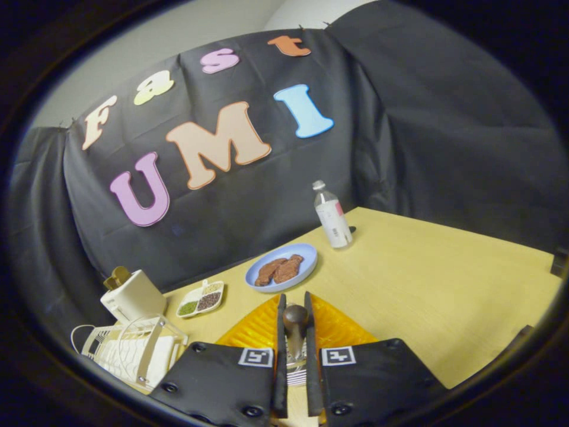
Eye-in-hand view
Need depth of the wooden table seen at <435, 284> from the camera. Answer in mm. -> ~222 mm.
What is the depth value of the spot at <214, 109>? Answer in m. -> ~0.69 m.
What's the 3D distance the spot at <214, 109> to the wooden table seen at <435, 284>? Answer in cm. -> ~97 cm.
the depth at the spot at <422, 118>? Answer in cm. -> ~57 cm.
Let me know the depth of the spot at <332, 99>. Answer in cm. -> ~71 cm.
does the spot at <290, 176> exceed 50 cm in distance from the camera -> Yes.
